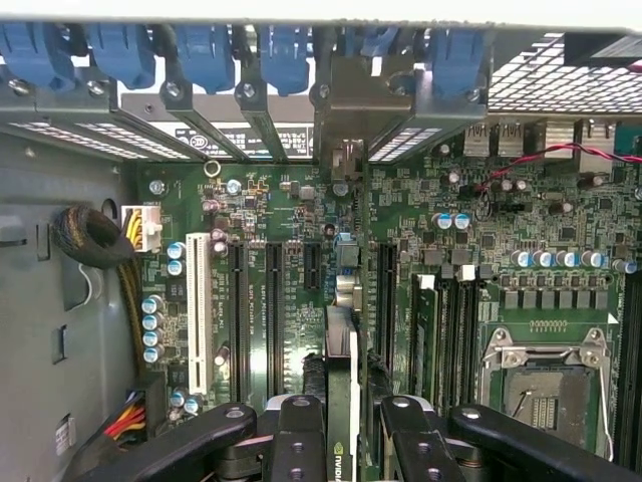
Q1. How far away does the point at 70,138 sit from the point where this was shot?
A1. About 14.2 centimeters

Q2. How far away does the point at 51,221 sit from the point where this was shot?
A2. About 15.5 centimeters

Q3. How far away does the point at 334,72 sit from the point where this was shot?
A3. About 10.6 centimeters

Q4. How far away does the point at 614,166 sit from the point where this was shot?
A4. About 21.9 centimeters

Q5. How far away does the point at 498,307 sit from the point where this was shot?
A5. About 22.3 centimeters

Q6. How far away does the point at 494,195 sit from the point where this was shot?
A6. About 21.7 centimeters

